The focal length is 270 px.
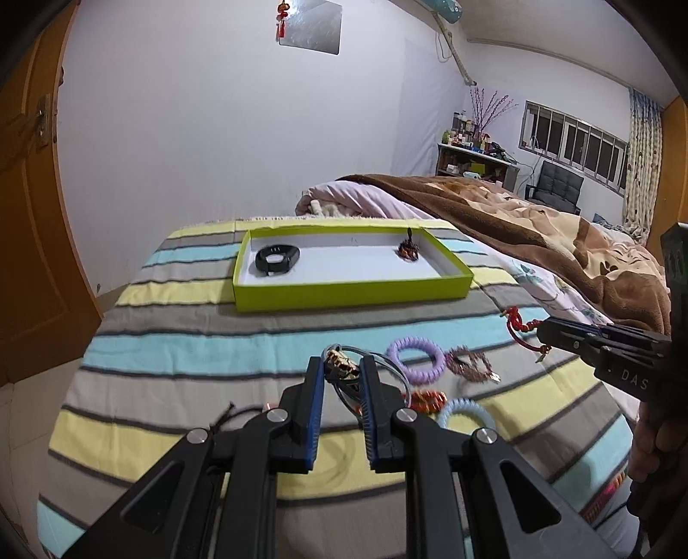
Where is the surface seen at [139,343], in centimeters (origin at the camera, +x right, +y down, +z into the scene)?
(-20.0, 4.8, 20.5)

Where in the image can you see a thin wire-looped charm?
(342, 366)

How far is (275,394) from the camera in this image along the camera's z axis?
188 millimetres

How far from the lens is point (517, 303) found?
0.30 metres

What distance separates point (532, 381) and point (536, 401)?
0.03 meters

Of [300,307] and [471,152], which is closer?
[300,307]

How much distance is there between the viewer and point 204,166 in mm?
1003

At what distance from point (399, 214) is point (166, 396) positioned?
622mm

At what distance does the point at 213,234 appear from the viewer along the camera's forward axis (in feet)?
1.37

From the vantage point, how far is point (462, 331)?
0.858ft

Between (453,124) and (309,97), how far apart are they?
1711 millimetres

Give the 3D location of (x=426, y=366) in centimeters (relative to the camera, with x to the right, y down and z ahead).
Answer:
(7.7, 6.3, 22.2)

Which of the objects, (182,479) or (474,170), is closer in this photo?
(182,479)

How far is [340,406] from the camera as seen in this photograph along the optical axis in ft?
0.61

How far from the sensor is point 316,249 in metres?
0.38

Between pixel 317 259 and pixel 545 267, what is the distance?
1.964ft

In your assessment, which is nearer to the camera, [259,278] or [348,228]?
[259,278]

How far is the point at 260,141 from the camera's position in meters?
1.11
